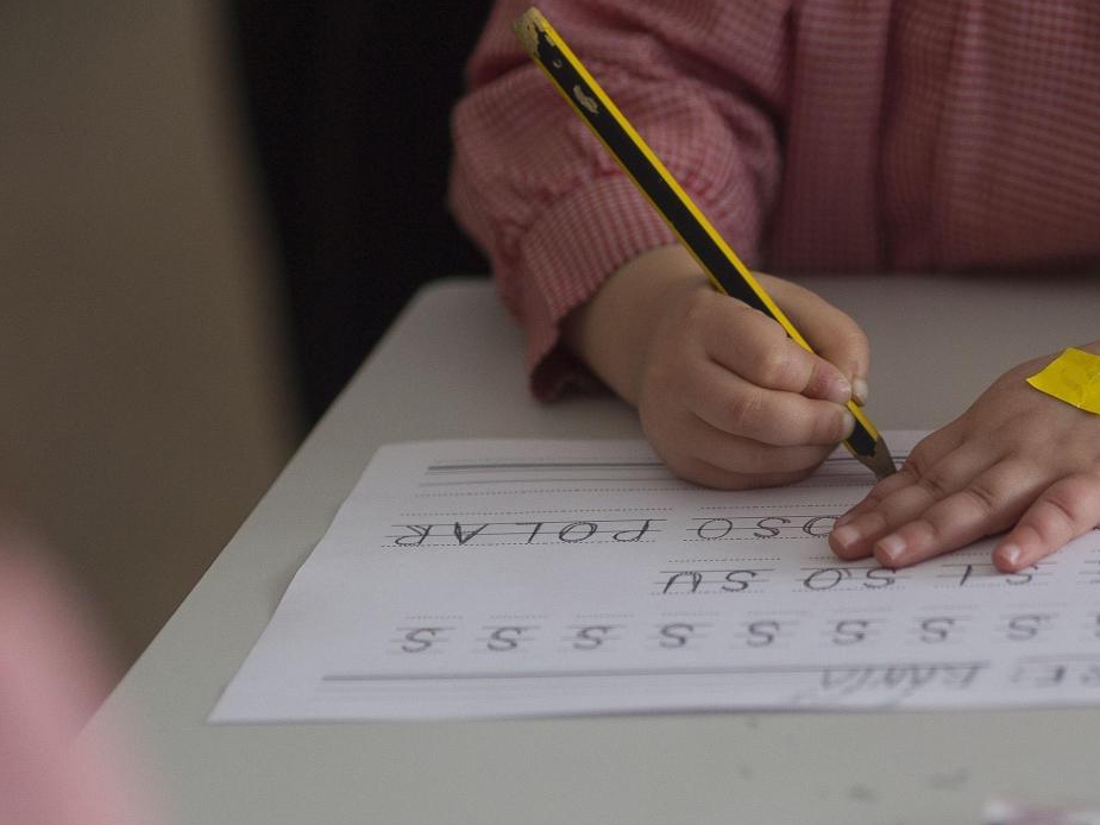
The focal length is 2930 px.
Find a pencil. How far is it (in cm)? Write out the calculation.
Location: (673, 203)
Opposite edges: (523, 12), (893, 471)
Apparent size = √((893 − 523)² + (471 − 12)²) = 590 px
Actual size ≈ 16.8 cm
Distance = focal length × actual size / apparent size = 2930 × 16.8 / 590 = 83.4 cm
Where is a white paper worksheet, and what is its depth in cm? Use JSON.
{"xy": [805, 618], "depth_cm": 75.5}
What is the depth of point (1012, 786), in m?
0.679
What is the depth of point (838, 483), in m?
0.842
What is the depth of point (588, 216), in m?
0.956
